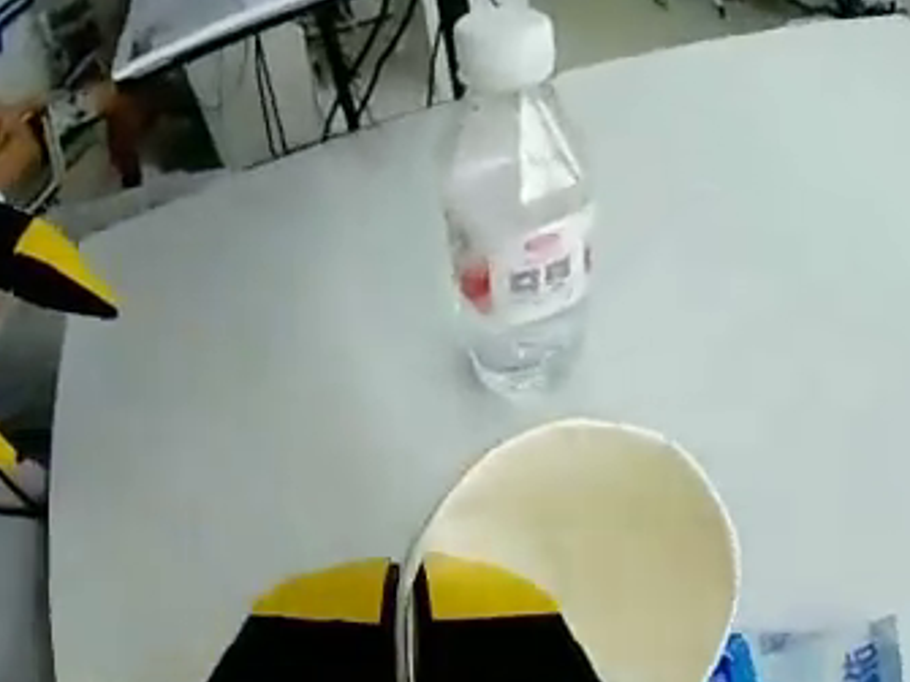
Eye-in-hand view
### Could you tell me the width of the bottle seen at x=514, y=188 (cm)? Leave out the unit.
5.3

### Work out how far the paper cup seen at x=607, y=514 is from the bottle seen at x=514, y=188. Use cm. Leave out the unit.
11.3

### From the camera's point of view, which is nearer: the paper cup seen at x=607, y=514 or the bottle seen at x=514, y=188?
paper cup

